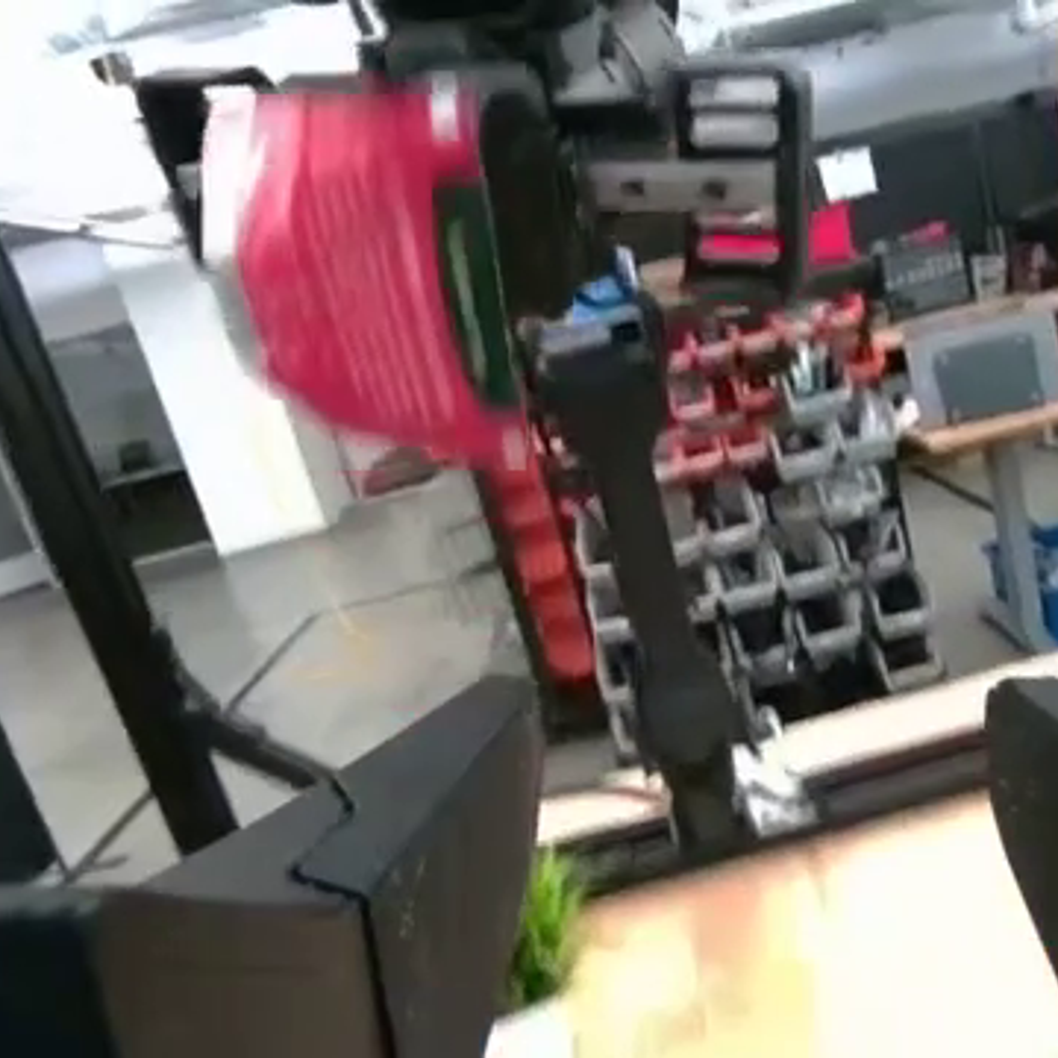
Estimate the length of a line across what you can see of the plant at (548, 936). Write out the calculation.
Physical span ~ 8.1 cm
Edge pixels: (535, 1002), (564, 858)
Apparent span = sqrt((564 - 535)**2 + (1002 - 858)**2) = 147 px
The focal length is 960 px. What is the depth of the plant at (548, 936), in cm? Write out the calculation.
Depth = focal length * physical span / apparent span = 960 * 8.1 / 147 = 52.9 cm
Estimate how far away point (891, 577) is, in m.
2.474
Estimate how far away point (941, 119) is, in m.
4.836
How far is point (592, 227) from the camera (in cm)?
25.2
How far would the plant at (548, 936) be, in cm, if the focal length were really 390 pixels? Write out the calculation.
Depth = focal length * physical span / apparent span = 390 * 8.1 / 147 = 21.5 cm
